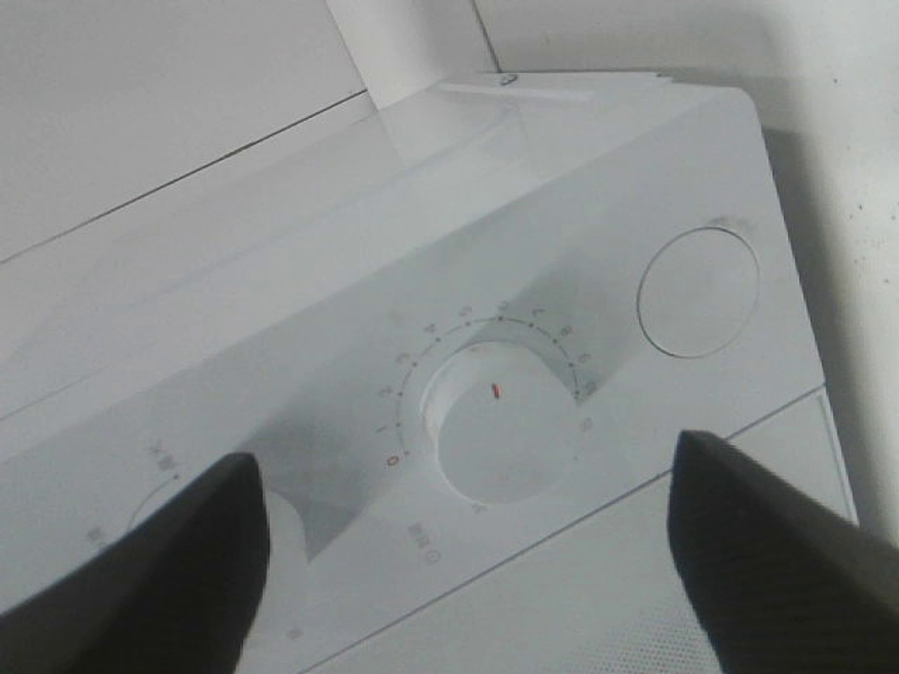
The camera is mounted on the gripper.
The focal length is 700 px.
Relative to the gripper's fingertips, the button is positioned 3in to the right, 0in up and 3in forward.
